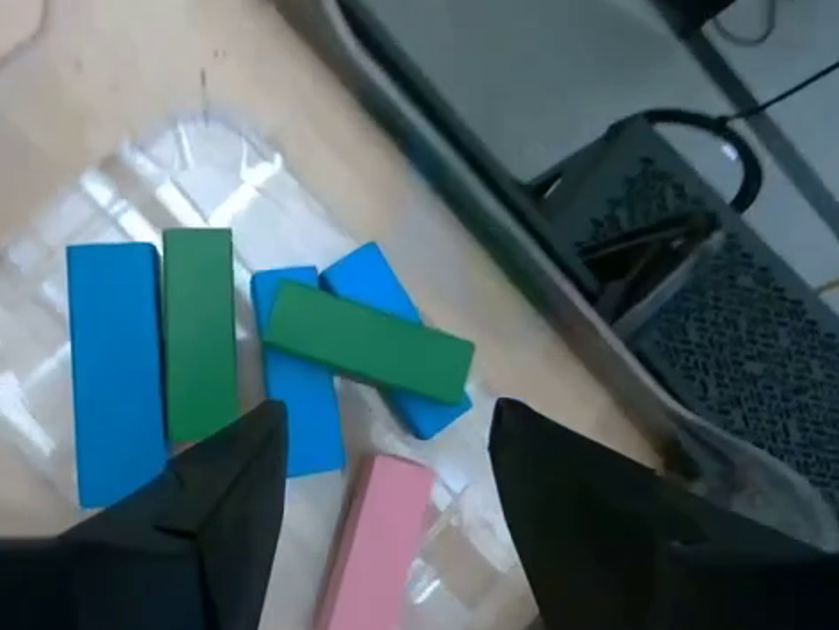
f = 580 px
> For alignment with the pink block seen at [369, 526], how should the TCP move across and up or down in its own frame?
left: 2 millimetres, then down: 88 millimetres
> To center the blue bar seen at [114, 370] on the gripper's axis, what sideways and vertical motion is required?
left: 90 millimetres, then down: 28 millimetres
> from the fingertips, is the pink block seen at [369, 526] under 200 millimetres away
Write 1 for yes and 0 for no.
1
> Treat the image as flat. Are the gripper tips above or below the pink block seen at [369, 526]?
above
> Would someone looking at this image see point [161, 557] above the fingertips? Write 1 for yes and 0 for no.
0
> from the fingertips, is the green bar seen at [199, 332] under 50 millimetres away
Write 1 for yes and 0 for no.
0
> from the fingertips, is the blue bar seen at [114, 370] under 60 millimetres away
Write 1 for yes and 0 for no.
0
